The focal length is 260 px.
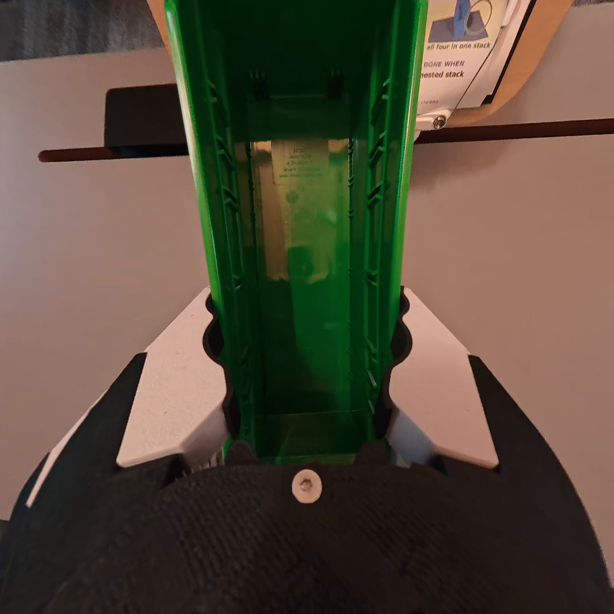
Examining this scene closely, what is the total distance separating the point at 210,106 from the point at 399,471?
0.160 metres

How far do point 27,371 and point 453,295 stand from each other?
66.4 cm

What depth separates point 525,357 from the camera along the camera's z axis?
342 millimetres

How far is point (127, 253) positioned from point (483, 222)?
0.527 metres

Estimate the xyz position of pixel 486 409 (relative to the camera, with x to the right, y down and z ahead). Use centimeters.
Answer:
(4.8, 2.7, 6.8)

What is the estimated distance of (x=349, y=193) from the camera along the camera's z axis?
0.627 feet

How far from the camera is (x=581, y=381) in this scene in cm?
33.3

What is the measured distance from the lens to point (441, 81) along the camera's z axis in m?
0.238

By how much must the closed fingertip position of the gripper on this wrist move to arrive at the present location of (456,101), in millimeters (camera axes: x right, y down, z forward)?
(144, -185, 97)

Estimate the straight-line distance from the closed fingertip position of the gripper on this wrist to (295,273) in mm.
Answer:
48

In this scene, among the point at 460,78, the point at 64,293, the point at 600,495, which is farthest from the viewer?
the point at 64,293

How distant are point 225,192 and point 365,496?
0.455 ft

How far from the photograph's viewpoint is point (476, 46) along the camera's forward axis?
0.723ft

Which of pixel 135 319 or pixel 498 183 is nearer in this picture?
pixel 498 183

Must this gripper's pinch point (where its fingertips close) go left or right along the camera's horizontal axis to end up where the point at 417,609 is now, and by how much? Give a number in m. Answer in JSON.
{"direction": "right", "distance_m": 0.016}

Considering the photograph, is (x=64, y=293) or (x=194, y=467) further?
(x=64, y=293)

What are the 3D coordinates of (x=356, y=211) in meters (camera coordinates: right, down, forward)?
(0.034, -0.066, 0.178)

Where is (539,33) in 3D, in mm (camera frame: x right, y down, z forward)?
(196, -230, 216)

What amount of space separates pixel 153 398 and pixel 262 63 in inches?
7.64

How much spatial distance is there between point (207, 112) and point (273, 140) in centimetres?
7.4

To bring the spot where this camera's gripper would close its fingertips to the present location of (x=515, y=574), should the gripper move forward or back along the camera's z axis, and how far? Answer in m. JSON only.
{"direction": "back", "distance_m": 0.113}

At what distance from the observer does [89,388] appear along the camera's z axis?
403 millimetres

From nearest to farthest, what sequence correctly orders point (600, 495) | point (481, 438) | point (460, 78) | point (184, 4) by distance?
point (481, 438)
point (184, 4)
point (460, 78)
point (600, 495)

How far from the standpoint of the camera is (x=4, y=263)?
1.396ft

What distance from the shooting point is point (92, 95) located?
1.376ft

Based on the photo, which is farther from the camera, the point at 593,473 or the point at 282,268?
the point at 593,473

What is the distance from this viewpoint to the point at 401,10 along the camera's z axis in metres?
0.113
